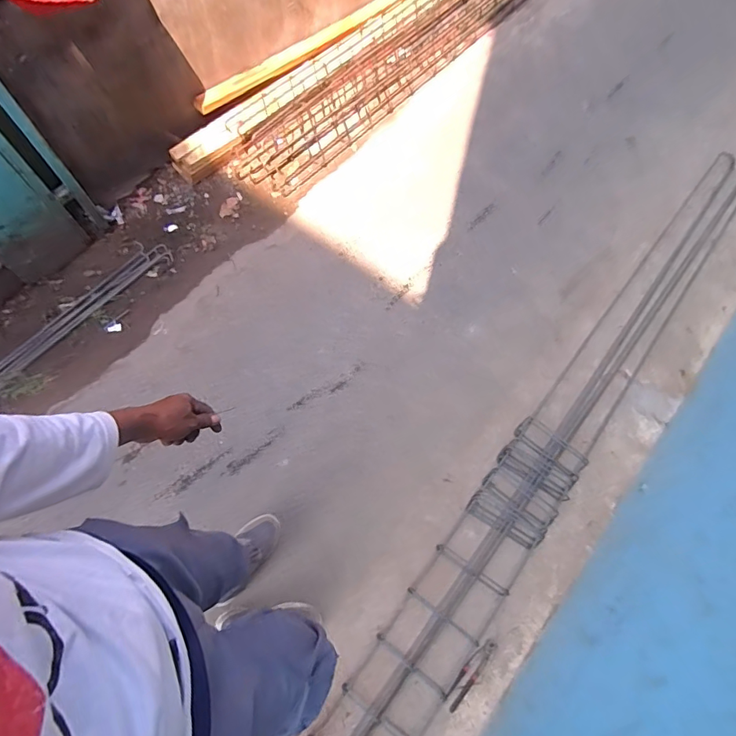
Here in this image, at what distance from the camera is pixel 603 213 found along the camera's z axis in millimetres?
1830

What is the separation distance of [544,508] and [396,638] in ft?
1.972

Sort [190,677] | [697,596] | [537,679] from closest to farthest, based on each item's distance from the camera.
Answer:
[190,677] < [697,596] < [537,679]

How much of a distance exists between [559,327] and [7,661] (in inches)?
66.07

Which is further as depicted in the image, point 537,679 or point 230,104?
point 230,104

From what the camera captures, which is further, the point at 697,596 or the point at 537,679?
the point at 537,679

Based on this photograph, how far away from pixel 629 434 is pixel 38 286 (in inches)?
83.25

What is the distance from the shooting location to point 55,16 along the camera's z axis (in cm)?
114.1

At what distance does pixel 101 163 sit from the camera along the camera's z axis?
1.526 meters

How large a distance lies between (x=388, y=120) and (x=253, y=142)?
2.016ft

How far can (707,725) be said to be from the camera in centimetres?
75.6

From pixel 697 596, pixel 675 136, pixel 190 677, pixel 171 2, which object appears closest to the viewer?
pixel 190 677

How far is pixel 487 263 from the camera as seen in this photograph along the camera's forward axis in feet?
5.535

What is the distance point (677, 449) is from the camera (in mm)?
1387

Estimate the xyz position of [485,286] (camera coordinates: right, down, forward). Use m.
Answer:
(0.430, -0.295, 1.649)

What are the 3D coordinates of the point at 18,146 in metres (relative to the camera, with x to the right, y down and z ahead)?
(-0.994, -0.626, 1.241)

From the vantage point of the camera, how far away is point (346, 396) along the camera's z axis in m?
1.500

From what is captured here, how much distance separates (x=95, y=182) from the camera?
1.548m

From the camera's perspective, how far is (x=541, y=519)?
1.395 meters

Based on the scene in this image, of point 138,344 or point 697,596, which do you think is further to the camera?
point 138,344

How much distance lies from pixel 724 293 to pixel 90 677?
217.5 cm

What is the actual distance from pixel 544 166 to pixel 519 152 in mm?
115

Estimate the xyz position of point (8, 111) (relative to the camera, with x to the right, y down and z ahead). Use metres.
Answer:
(-0.985, -0.699, 1.195)
